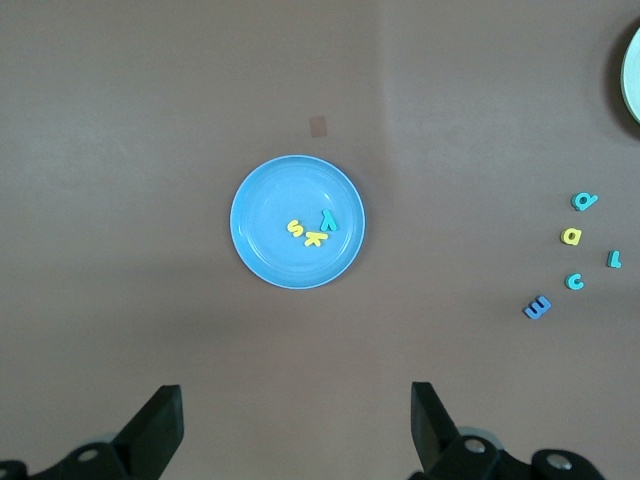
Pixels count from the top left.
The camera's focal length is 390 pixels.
What's the blue plate's width? No need to be exact.
20 cm
I want to know how far the blue plate is from the camera. No need to be exact.
59 cm
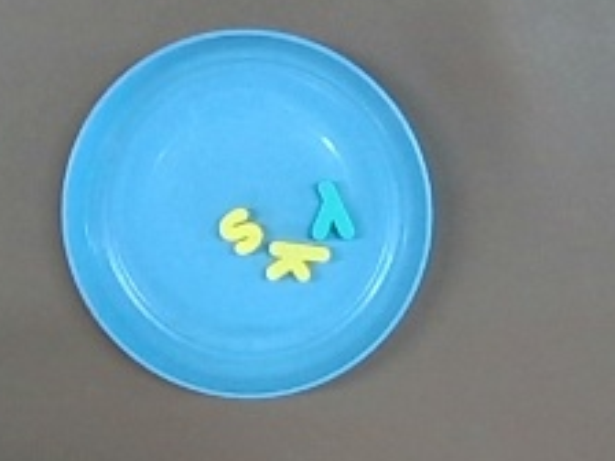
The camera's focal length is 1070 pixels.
I want to know how far the blue plate is from the camera. No need to be exact.
59 cm
